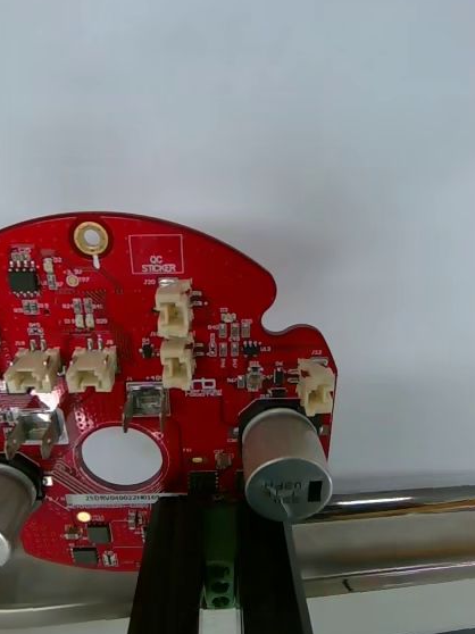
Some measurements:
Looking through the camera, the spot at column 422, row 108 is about 13.1 cm away.
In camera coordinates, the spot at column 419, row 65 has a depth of 12.5 cm.
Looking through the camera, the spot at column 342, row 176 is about 13.5 cm away.
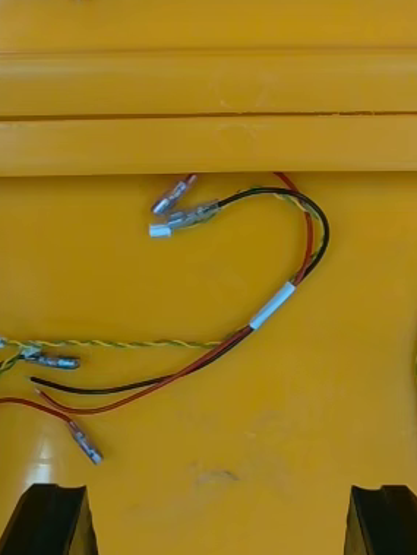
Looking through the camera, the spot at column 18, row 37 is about 20.4 cm away.
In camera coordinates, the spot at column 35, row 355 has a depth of 24.3 cm.
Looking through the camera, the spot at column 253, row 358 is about 24.3 cm away.
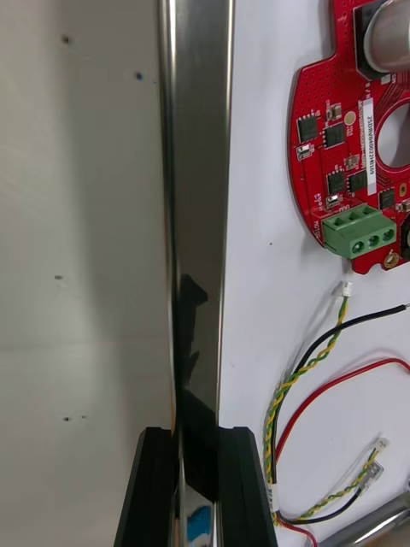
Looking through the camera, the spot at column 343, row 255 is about 13.6 cm away.
